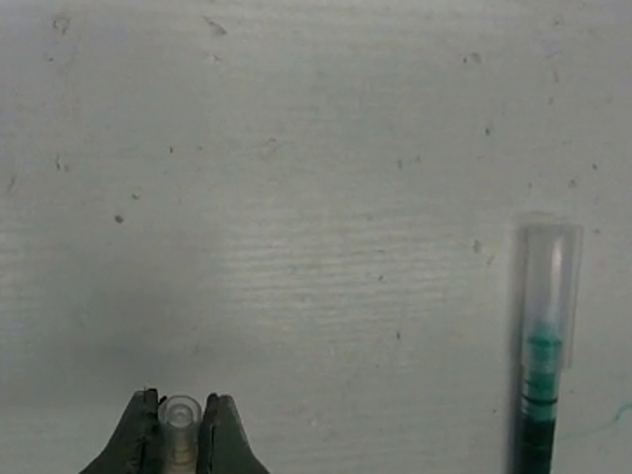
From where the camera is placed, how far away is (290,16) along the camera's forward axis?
0.524ft

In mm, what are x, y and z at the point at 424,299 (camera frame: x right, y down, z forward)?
(29, 17, 187)

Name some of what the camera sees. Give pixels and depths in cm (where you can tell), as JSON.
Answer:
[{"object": "green pen", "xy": [533, 431], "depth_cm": 19.9}, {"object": "table", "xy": [226, 84], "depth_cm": 15.9}, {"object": "small clear cap", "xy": [177, 454]}]

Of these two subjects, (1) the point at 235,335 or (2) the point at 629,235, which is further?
(2) the point at 629,235

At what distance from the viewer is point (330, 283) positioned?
0.586 ft

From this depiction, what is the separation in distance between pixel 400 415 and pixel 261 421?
0.133ft

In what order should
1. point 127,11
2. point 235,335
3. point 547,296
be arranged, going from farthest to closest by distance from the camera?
point 547,296
point 235,335
point 127,11

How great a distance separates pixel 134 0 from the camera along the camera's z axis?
150 mm

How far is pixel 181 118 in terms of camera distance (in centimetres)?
15.9

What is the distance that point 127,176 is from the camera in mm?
158

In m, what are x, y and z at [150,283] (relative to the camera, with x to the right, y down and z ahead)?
(-0.042, 0.012, 0.166)

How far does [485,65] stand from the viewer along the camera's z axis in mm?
175

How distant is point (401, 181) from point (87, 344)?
9.0 centimetres

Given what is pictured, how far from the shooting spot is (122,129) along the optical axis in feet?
0.51

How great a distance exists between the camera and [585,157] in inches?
7.41

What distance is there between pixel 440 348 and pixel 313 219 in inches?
2.10

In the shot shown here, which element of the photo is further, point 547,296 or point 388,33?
point 547,296
